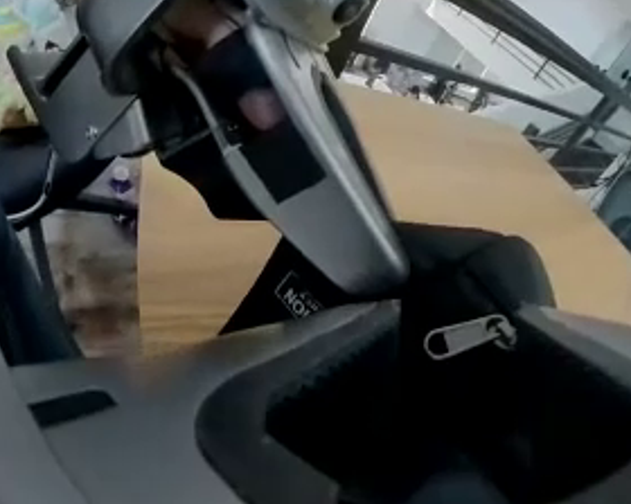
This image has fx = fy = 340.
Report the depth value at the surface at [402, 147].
Approx. 46.8 centimetres.

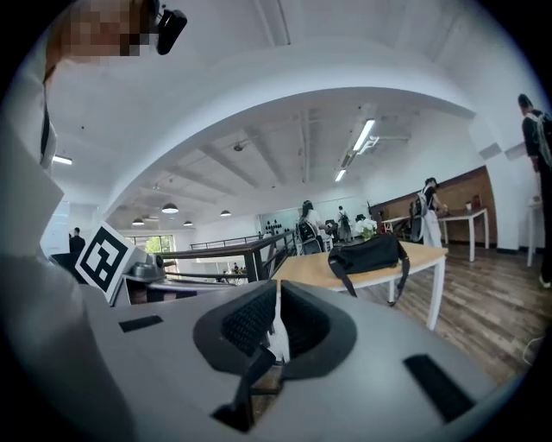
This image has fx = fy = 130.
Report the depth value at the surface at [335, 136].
Approx. 328.0 centimetres.

